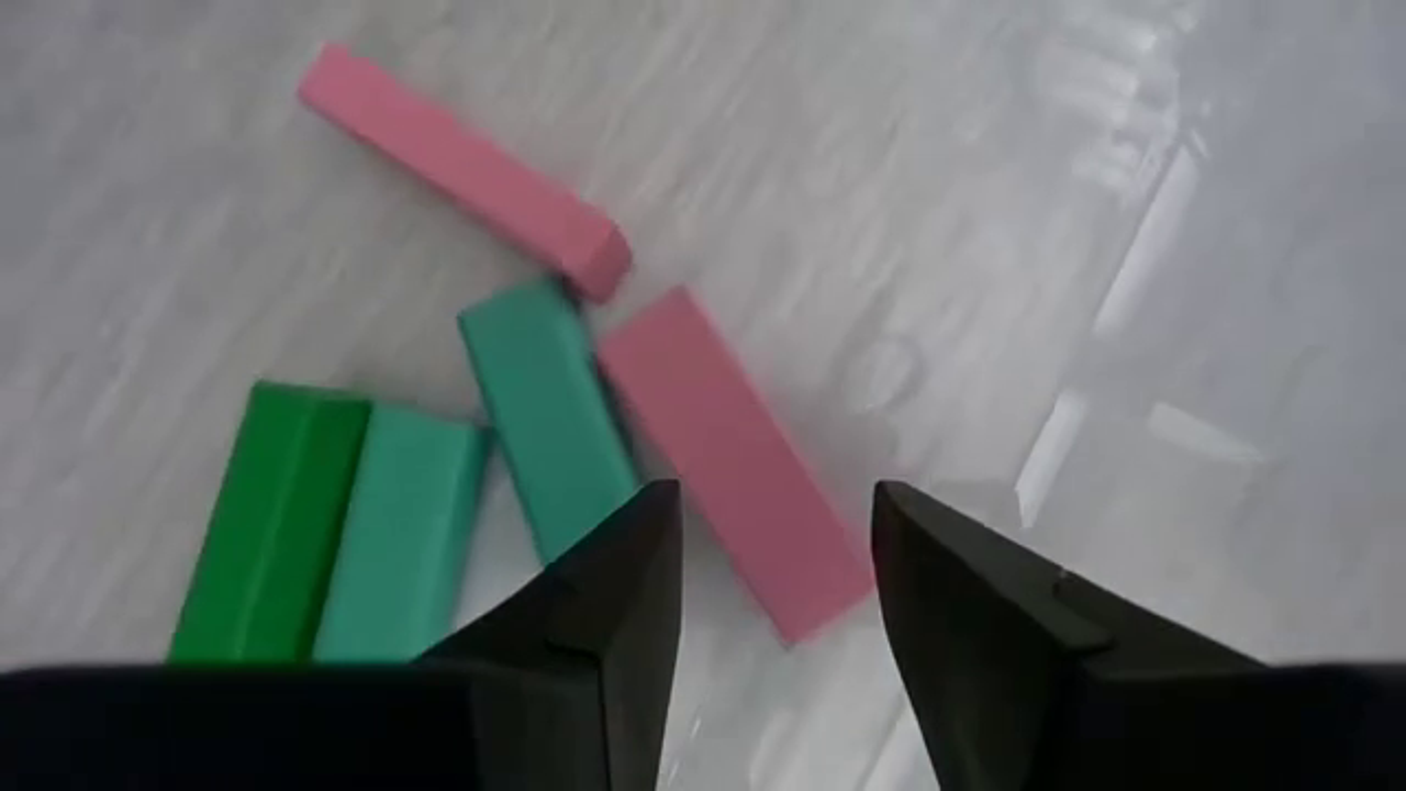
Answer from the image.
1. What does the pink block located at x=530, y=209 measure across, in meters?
0.014 m
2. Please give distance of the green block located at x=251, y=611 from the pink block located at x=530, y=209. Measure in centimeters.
9.9 cm
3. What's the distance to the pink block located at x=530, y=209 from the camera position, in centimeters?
14.6 cm
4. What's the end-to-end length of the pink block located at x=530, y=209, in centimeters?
8.0 cm
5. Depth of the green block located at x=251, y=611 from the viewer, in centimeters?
14.3 cm
